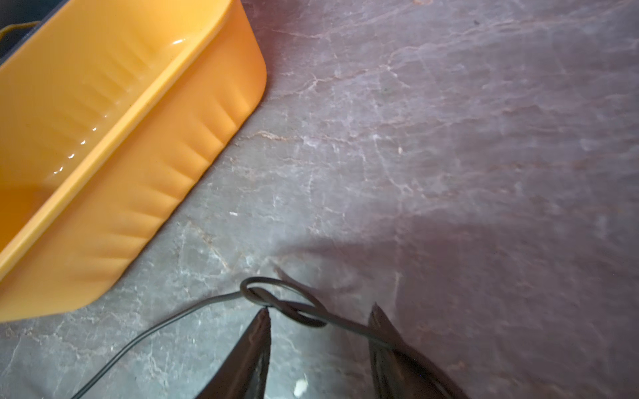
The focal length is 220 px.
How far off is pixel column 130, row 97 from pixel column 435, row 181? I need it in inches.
10.7 inches.
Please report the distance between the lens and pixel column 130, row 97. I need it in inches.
8.5 inches.
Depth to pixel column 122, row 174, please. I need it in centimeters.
11.4 centimeters.
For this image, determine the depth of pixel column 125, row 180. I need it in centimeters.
11.8 centimeters.
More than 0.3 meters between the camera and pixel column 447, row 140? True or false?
False.
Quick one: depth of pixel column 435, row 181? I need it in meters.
0.125 meters.
